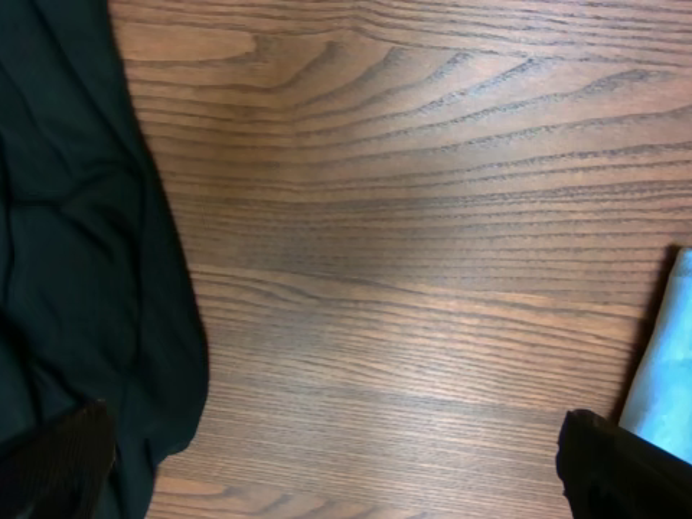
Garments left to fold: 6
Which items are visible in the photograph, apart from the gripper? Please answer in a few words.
Dark cloth, light blue item

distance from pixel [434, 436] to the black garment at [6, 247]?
About 27 cm.

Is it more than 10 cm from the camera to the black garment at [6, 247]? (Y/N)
Y.

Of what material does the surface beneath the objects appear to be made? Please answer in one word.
Wood

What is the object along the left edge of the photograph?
It is a dark piece of fabric with soft folds.

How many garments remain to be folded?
6 garments

